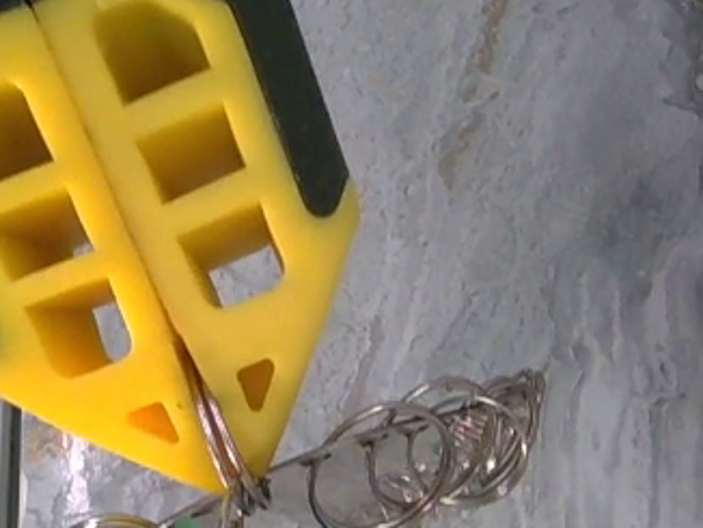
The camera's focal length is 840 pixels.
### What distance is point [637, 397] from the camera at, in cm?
29.2 cm

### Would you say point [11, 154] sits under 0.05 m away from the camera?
no

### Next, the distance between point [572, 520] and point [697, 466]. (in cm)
4.4 cm

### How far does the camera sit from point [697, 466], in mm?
283 mm

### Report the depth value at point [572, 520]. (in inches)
10.9 in

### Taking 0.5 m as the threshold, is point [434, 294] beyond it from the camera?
no

